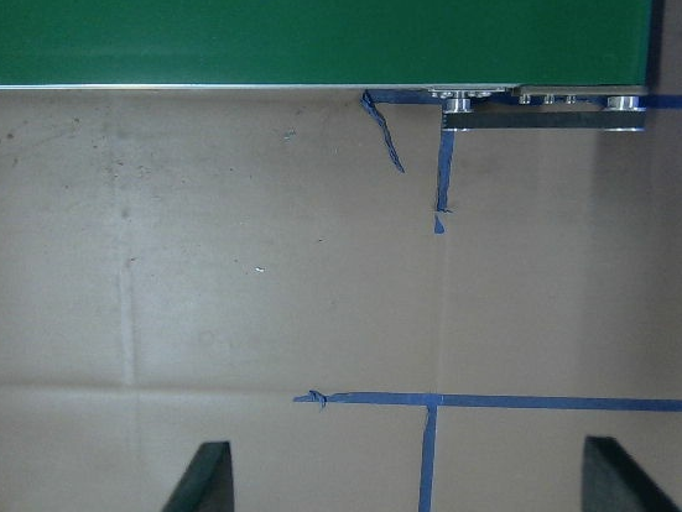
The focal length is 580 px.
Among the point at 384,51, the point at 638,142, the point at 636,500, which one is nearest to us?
the point at 636,500

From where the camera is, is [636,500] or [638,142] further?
[638,142]

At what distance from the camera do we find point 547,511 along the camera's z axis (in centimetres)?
48.9

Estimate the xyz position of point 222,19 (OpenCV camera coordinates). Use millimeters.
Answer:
(-73, -145, 352)

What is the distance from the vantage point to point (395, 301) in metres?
0.457

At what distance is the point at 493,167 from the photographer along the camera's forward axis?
0.430 meters

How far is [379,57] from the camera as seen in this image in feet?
1.151

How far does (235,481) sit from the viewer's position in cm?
49.8

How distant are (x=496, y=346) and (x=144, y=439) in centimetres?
30.4

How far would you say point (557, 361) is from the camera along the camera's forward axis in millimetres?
460

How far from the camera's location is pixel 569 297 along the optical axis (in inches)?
17.66

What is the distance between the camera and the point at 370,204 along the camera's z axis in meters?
0.442

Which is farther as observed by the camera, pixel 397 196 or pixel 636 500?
pixel 397 196

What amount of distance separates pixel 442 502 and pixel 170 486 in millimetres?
233

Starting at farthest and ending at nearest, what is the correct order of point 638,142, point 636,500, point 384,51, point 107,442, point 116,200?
point 107,442, point 116,200, point 638,142, point 384,51, point 636,500

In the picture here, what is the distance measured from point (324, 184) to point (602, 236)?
21.7cm

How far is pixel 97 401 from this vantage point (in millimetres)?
489

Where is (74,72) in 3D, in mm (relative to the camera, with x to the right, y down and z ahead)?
(-166, -115, 362)

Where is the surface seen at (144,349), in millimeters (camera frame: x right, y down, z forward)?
(-160, 76, 477)

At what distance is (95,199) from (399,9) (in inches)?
10.65

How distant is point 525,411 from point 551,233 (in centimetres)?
14.9

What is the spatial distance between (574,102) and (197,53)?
9.35 inches
